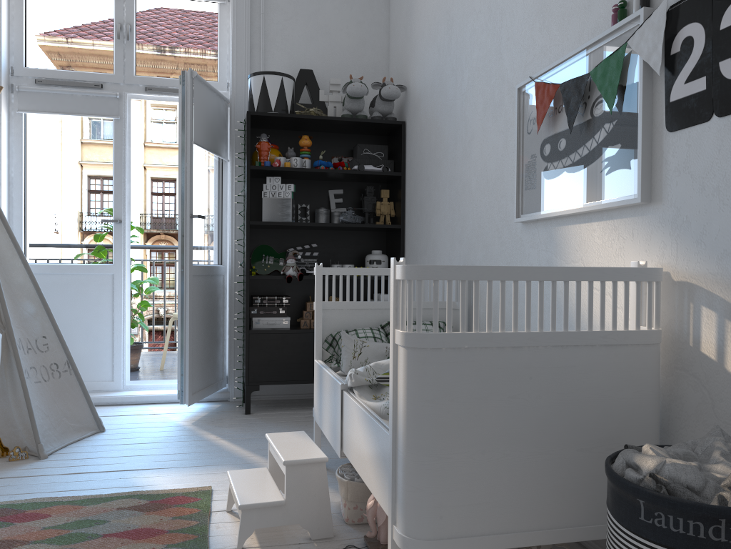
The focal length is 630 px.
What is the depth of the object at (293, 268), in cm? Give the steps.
Endpoints: (290, 249), (298, 280)
Actual size ≈ 18.2 cm
Size in pixels = √((298 - 290)² + (280 - 249)²) = 32 px
Distance = focal length · actual size / size in pixels = 630 · 18.2 / 32 = 358.3 cm
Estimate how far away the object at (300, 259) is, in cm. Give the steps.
Endpoints: (286, 259), (317, 259)
Actual size ≈ 18.8 cm
Size in pixels = 317 - 286 = 31 px
Distance = focal length · actual size / size in pixels = 630 · 18.8 / 31 = 382.1 cm
